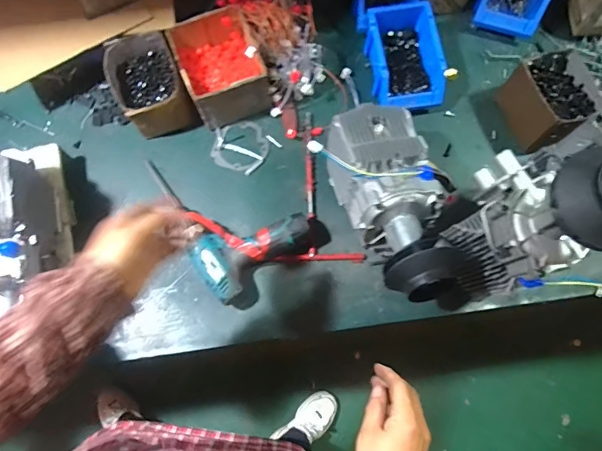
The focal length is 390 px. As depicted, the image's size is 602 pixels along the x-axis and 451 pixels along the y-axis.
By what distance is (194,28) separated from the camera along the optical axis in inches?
27.49

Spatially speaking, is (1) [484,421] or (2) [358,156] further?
(1) [484,421]

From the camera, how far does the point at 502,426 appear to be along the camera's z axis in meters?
1.23

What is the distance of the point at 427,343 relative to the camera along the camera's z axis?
1583 mm

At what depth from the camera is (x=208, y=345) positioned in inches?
25.56

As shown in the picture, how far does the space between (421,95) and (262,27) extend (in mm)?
303

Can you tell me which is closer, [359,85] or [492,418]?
[359,85]

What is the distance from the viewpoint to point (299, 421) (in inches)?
47.00

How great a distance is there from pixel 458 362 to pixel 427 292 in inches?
48.50

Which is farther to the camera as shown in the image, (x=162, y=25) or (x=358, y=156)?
(x=162, y=25)

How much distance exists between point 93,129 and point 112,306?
0.51 metres

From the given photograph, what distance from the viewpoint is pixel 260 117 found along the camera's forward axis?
755 millimetres

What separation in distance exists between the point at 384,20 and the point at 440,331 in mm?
1237

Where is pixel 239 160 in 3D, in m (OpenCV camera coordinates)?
(-0.114, -0.118, 0.732)

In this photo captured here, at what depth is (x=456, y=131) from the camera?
2.470ft

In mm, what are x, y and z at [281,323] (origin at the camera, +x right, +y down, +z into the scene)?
(-34, 169, 658)

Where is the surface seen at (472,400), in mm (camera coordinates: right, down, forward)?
(565, 578, 1254)

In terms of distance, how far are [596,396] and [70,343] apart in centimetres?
172.3

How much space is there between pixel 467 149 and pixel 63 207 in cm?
71.9

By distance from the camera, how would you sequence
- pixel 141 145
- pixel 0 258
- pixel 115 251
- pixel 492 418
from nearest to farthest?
pixel 115 251 → pixel 0 258 → pixel 141 145 → pixel 492 418

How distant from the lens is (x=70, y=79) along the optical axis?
0.77 m

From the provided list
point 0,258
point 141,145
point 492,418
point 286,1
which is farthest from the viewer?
point 492,418

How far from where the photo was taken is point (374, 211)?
21.57 inches
